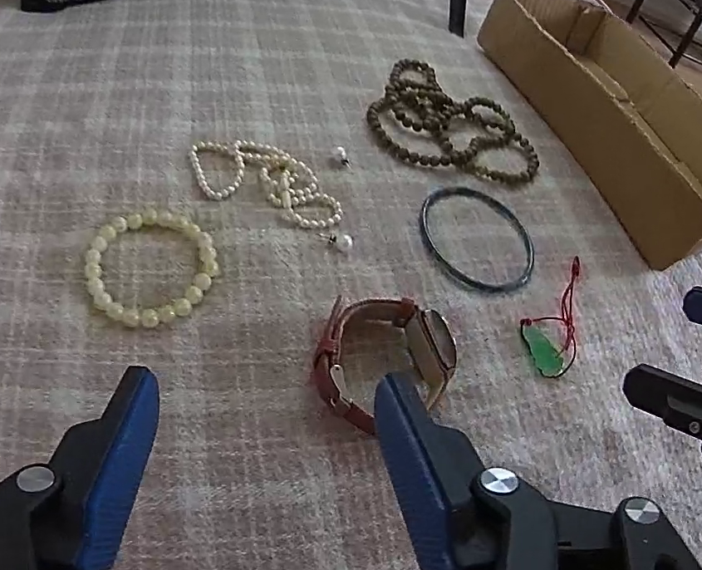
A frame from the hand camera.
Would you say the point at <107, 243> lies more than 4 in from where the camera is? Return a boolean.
true

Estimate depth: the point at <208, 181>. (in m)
about 0.25 m

